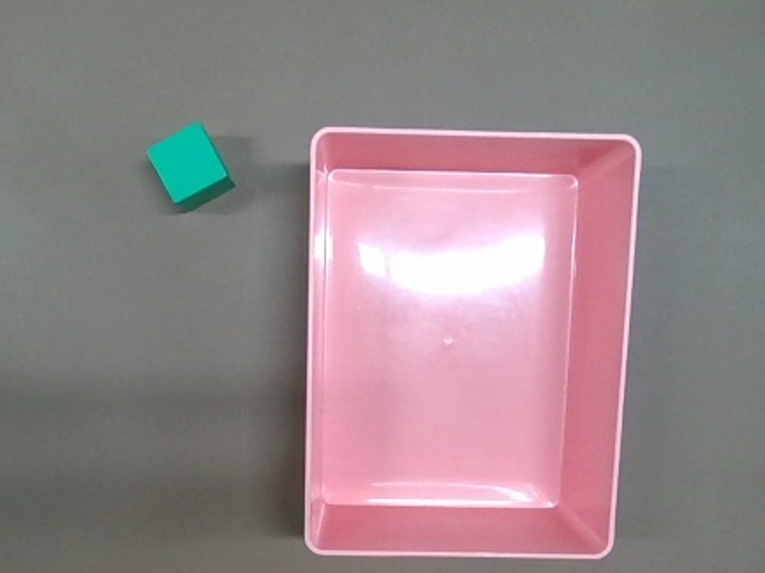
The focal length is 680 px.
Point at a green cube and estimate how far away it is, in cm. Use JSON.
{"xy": [185, 157], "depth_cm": 53.8}
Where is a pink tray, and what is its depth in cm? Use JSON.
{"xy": [471, 254], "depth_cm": 59.9}
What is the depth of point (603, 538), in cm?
54.0
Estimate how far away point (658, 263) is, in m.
0.599
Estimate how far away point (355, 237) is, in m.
0.597
